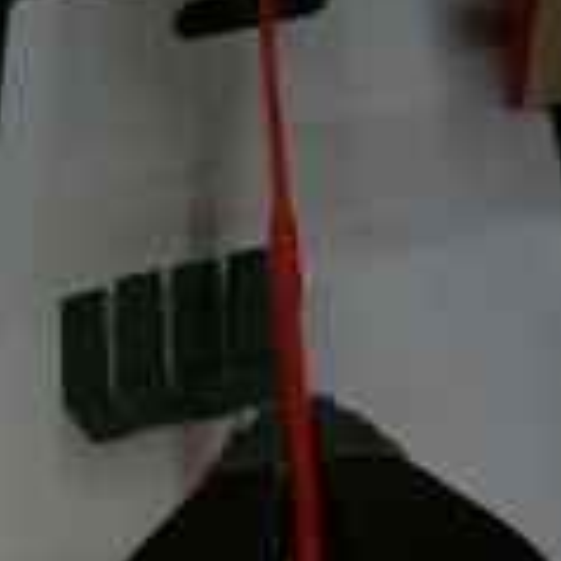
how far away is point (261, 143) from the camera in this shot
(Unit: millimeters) around 357 mm
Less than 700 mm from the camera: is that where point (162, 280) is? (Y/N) Y
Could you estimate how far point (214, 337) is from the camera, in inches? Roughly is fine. around 11 in
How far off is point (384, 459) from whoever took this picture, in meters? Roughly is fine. around 0.11 m
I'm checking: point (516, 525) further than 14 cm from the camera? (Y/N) Y
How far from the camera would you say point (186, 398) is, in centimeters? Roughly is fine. around 30 cm
